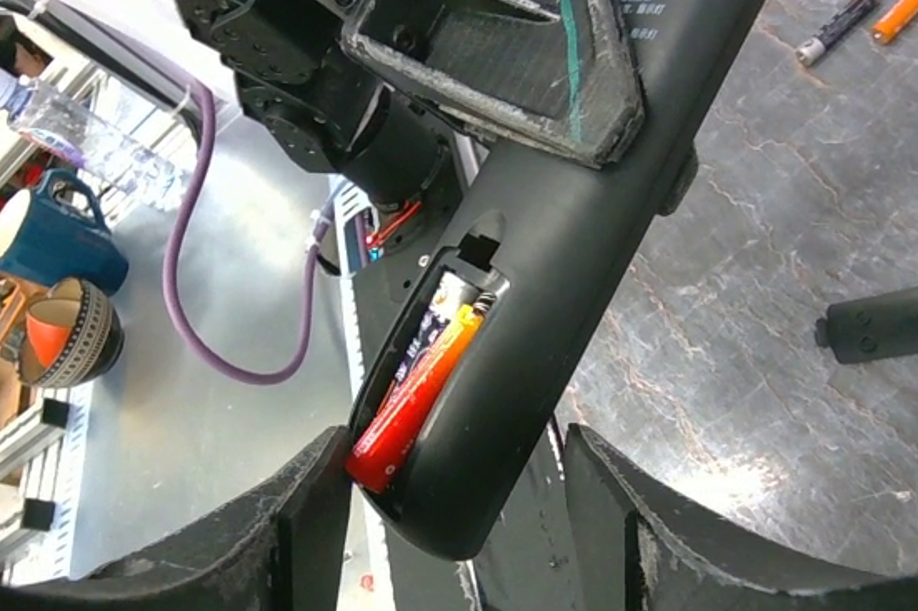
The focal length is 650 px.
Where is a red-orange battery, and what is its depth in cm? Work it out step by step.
Position in the image: (412, 398)
Edge pixels: (360, 483), (475, 306)
Size in the image = sqrt((475 - 360)^2 + (483 - 306)^2) = 211 px
True size ≈ 4.3 cm
Distance from the camera = focal length * true size / size in the image = 650 * 4.3 / 211 = 13.2 cm
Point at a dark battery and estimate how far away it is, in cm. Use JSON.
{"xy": [837, 27], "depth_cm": 31.2}
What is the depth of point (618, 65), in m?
0.12
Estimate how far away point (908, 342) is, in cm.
25.1
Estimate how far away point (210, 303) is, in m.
0.58
